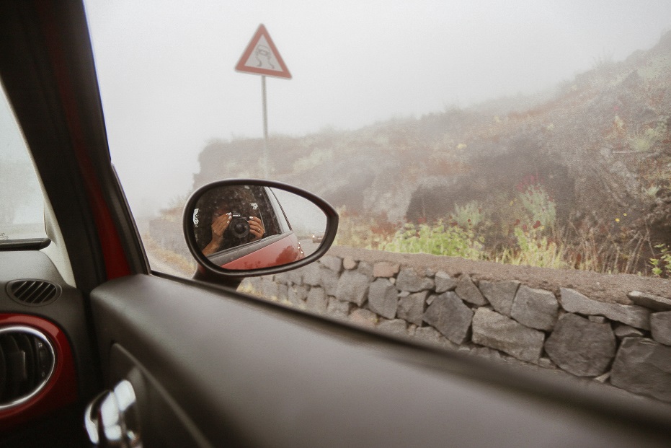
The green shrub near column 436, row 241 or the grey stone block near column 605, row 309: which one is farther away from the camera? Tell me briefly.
I think the green shrub.
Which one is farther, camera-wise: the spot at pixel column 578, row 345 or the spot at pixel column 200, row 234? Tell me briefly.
Looks like the spot at pixel column 578, row 345.
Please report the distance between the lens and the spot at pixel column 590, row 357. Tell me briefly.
Maybe 182 centimeters.
